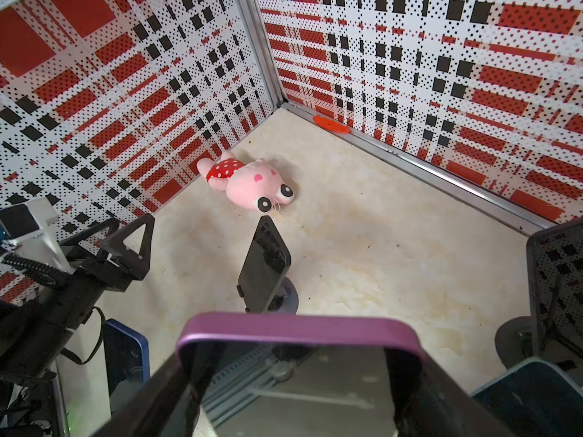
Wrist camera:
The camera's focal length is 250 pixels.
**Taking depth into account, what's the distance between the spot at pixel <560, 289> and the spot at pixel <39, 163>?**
about 790 mm

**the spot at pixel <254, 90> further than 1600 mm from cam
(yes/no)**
no

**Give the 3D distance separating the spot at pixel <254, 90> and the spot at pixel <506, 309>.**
about 708 mm

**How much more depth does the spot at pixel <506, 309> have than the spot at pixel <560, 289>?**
about 109 mm

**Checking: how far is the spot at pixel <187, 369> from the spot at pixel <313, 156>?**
about 525 mm

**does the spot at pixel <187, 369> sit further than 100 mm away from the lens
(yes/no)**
no

